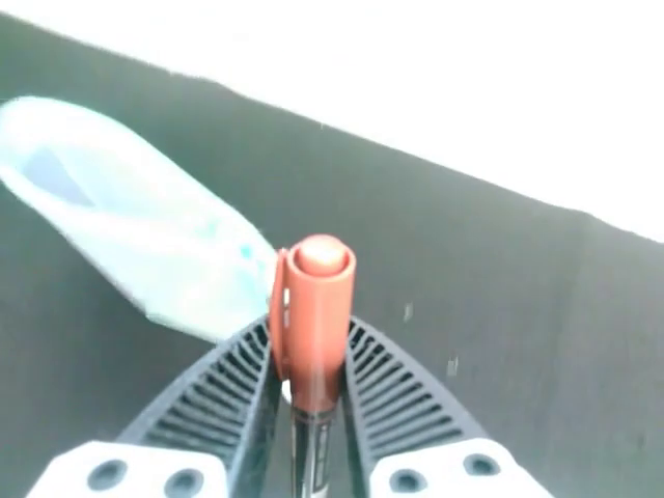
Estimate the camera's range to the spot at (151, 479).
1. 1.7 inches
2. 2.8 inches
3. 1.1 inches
2
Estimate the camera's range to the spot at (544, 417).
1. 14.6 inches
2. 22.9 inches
1
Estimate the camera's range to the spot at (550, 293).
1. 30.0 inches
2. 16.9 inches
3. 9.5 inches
2
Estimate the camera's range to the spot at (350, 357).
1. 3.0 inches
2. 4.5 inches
2
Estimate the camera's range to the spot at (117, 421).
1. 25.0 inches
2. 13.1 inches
2
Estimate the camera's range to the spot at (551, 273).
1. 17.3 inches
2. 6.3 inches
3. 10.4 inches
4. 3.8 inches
1
